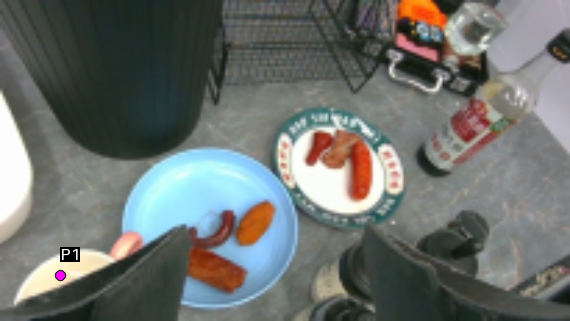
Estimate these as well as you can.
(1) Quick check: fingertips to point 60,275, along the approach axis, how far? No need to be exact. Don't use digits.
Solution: five centimetres
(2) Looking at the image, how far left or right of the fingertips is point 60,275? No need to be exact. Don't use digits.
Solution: eighteen centimetres left
